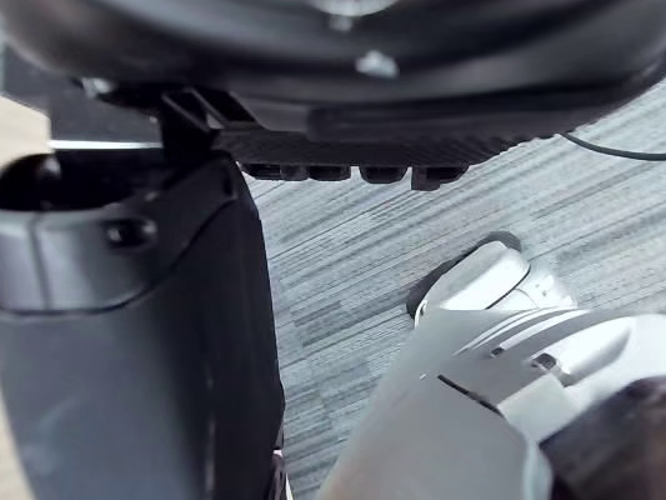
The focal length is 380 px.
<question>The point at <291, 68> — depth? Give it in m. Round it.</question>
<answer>0.05</answer>
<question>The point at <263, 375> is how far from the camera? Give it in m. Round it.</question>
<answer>0.07</answer>
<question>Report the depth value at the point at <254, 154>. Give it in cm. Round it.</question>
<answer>8</answer>
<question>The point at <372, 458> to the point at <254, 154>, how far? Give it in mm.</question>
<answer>89</answer>
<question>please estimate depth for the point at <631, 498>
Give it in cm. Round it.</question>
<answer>7</answer>
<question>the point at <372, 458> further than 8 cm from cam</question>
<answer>yes</answer>
